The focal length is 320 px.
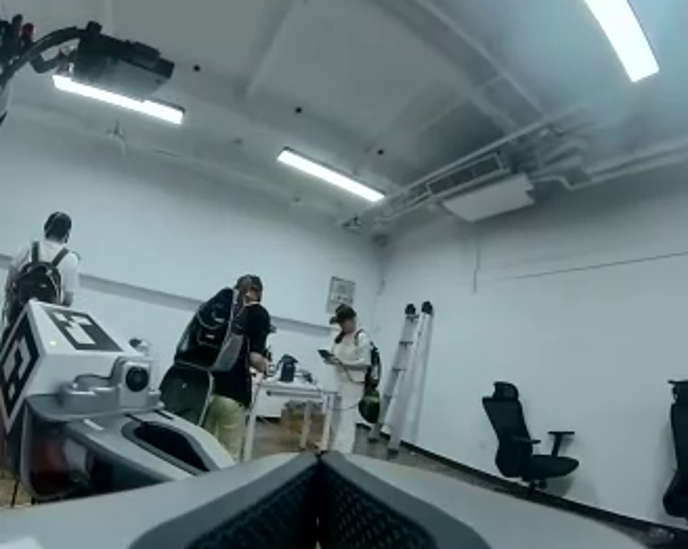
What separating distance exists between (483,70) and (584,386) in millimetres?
2690

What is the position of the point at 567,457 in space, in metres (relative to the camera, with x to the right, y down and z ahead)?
(1.906, 1.496, 2.108)

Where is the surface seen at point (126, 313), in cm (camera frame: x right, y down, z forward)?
(-234.7, 39.0, 296.6)

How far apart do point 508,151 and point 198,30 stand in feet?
9.476

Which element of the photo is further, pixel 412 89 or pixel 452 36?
pixel 412 89

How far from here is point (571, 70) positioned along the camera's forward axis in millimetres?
2005

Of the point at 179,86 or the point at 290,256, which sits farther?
the point at 290,256

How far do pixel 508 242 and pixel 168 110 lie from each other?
3.650 metres

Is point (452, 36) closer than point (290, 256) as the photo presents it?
Yes

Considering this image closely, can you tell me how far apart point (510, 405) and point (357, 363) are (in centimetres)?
146.0

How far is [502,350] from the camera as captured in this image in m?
2.999

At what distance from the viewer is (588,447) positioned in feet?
6.621

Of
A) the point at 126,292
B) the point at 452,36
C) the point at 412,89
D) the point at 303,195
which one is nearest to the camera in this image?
the point at 452,36

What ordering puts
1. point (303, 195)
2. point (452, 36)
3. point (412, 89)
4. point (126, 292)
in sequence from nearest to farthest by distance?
point (452, 36) < point (412, 89) < point (126, 292) < point (303, 195)

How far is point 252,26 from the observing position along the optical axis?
6.597ft

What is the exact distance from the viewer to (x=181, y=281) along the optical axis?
10.958 feet

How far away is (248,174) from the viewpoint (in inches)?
141.91

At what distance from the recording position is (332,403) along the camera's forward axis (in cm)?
271.9

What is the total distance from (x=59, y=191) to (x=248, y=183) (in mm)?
2198

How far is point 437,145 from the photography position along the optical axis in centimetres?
305.1

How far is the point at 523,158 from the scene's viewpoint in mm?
2718

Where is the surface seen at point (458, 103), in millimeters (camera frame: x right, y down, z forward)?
(995, -1488, 2531)

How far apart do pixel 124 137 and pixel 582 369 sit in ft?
16.799
